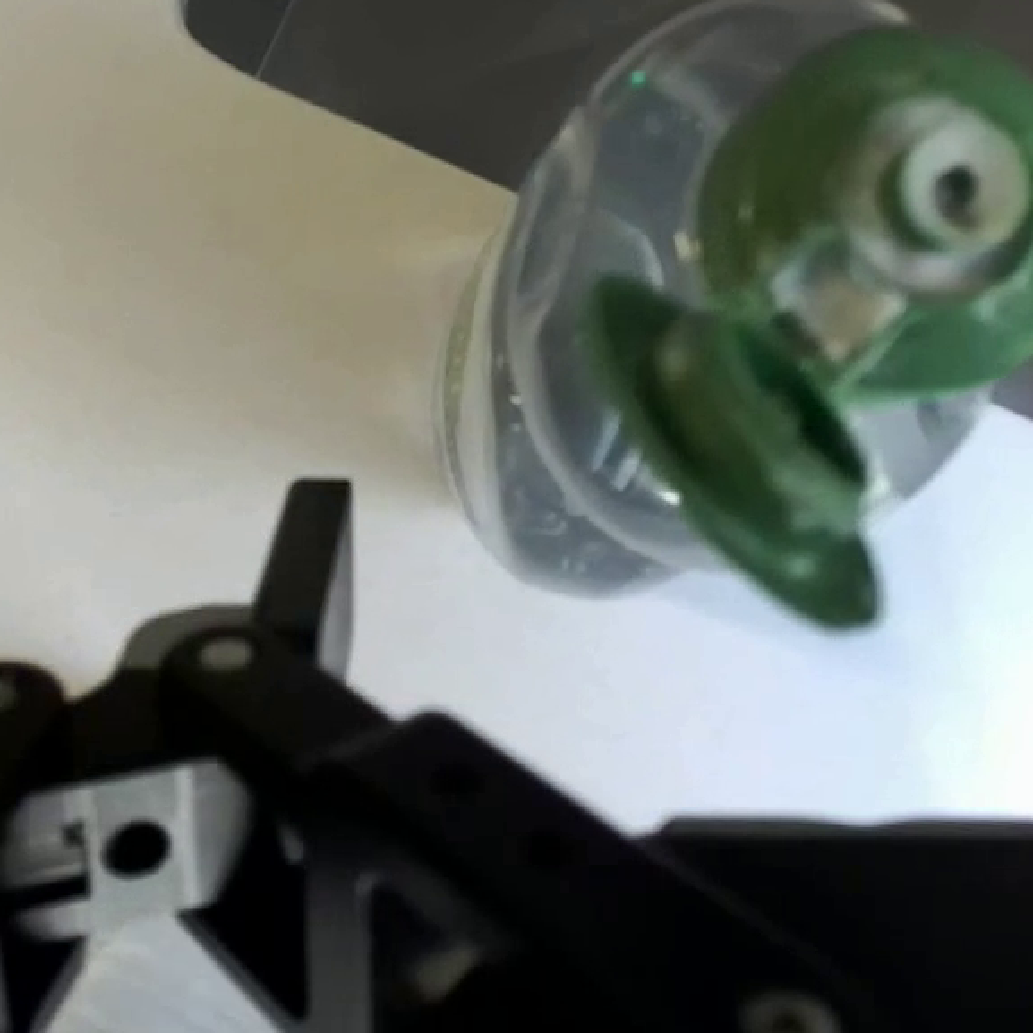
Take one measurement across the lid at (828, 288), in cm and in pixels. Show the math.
Physical span ≈ 2.7 cm
Edges: (696, 203), (981, 386)
Span in pixels = √((981 − 696)² + (386 − 203)²) = 339 px
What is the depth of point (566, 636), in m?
0.320
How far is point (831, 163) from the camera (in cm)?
10.1
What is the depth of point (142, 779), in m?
0.112
